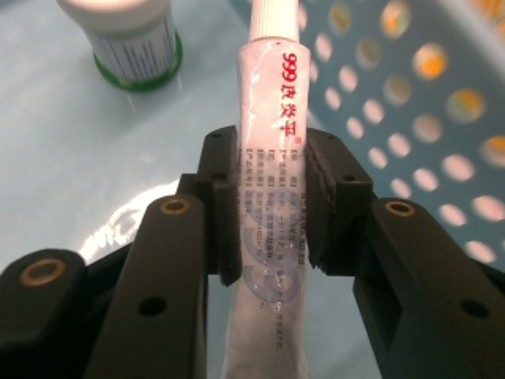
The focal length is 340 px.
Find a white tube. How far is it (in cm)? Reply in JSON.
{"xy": [265, 351], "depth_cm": 10.0}
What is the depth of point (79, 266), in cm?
6.4
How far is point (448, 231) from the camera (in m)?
0.12
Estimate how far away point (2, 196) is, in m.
0.15
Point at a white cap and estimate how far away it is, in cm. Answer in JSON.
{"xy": [100, 15], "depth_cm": 10.6}
